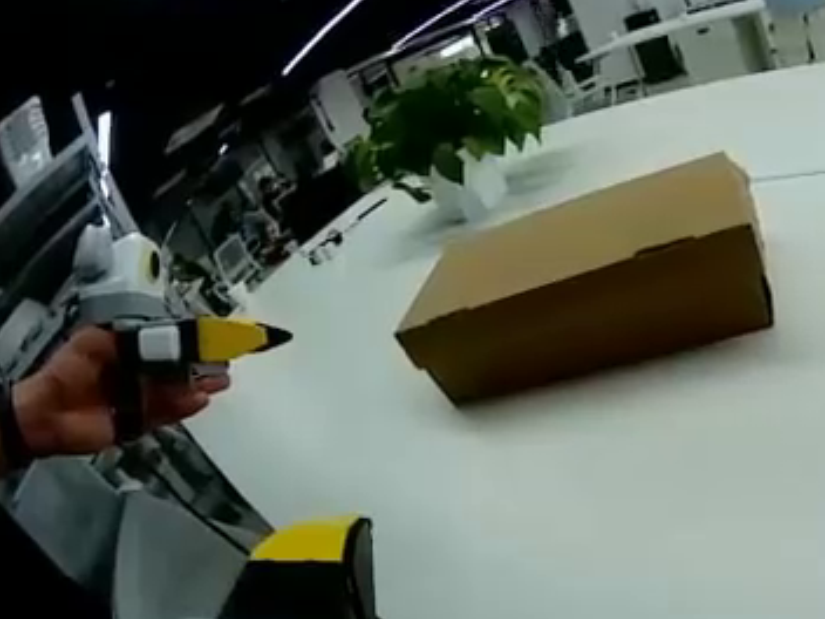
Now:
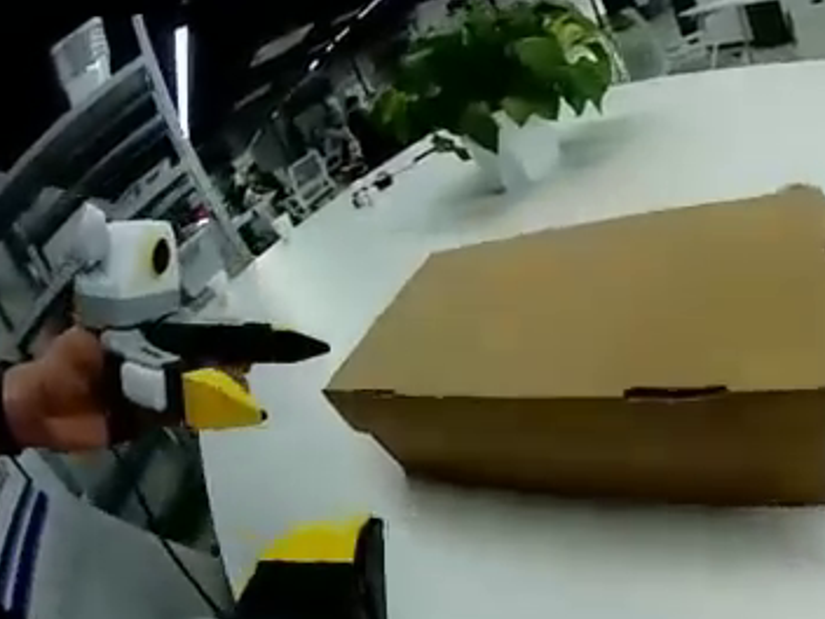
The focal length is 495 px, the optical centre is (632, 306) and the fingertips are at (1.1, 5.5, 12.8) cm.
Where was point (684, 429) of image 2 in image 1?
[658, 283]
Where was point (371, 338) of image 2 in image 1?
[425, 291]
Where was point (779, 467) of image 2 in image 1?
[726, 293]
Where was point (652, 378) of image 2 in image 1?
[648, 244]
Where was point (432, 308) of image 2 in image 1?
[466, 264]
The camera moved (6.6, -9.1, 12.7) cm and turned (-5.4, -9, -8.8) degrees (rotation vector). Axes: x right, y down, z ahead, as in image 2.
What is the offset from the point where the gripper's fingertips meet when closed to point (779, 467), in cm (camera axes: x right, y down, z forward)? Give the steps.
Same point in image 1: (726, 293)
Lens distortion: small
Without the rotation = (726, 293) rotated by (5.4, 9, 8.8) degrees = (815, 266)
Shift in y = 266 − 467 = -201 px
Pixels from centre = 266 − 306 = -40 px
Depth = (focal length × move down − pixels from centre × move ahead) ÷ shift = (495 × (-9.1) − (-40) × 12.7) ÷ (-201) = (-4504.5 − (-508)) ÷ (-201) = -3996.5 ÷ (-201) = 19.9 cm
Right of the camera ≈ 6.3 cm
Down from the camera ≈ 7.0 cm
Offset = (right, down, depth) − fingertips = (6.3, 7.0, 19.9) − (1.1, 5.5, 12.8) = (5.2, 1.5, 7.1) cm
Between the fingers? no
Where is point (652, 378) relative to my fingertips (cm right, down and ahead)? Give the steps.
Same point in image 1: (648, 244)
Lens distortion: small
Without the rotation = (648, 244) rotated by (5.4, 9, 8.8) degrees = (741, 204)
Shift in y = 204 − 378 = -174 px
Pixels from centre = 204 − 306 = -102 px
Depth = (focal length × move down − pixels from centre × move ahead) ÷ shift = (495 × (-9.1) − (-102) × 12.7) ÷ (-174) = (-4504.5 − (-1295.4)) ÷ (-174) = -3209.1 ÷ (-174) = 18.4 cm
Right of the camera = (x − centre x) × depth ÷ focal length = (652 − 632) × 18.4 ÷ 495 = 0.7 cm
Down from the camera = (y − centre y) × depth ÷ focal length = (378 − 306) × 18.4 ÷ 495 = 2.7 cm
Offset = (right, down, depth) − fingertips = (0.7, 2.7, 18.4) − (1.1, 5.5, 12.8) = (-0.4, -2.8, 5.6) cm
Between the fingers? no
